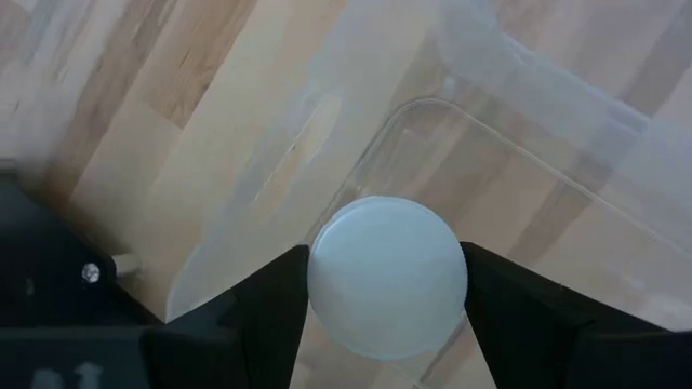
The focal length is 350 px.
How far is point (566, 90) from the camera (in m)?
0.16
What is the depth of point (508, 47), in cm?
16.4
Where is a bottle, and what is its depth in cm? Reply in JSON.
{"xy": [388, 275], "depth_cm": 9.6}
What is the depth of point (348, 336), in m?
0.10
